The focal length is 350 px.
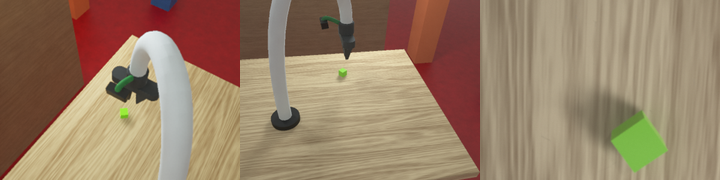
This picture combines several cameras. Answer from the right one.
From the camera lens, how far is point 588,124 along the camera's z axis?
8.93 inches

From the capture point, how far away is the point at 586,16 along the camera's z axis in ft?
0.713

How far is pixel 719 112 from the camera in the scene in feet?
0.724

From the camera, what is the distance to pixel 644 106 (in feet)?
0.732

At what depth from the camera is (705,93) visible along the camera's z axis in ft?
0.720

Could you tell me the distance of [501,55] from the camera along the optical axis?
224 millimetres
